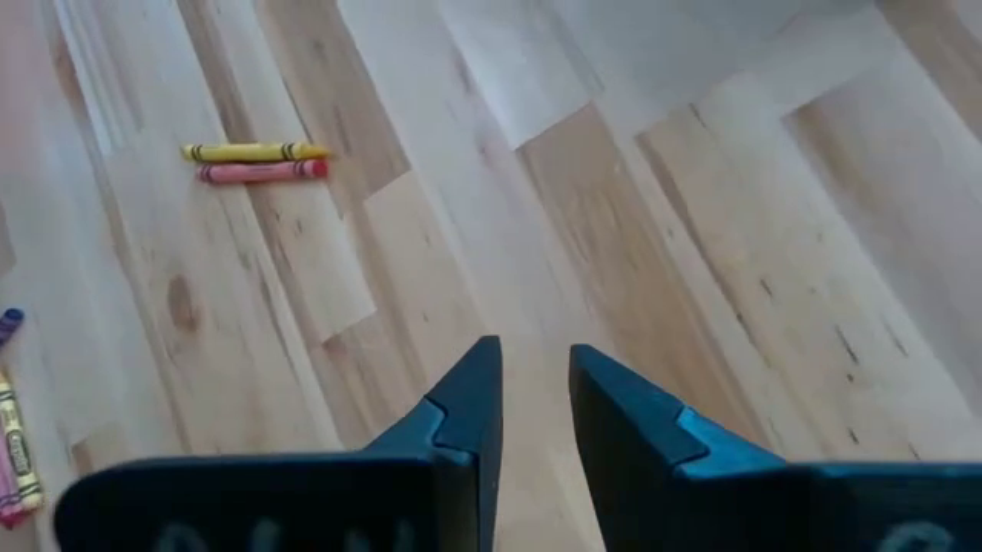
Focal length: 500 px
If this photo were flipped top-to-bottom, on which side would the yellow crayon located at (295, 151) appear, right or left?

left

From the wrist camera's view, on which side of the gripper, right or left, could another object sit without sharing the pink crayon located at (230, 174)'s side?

right

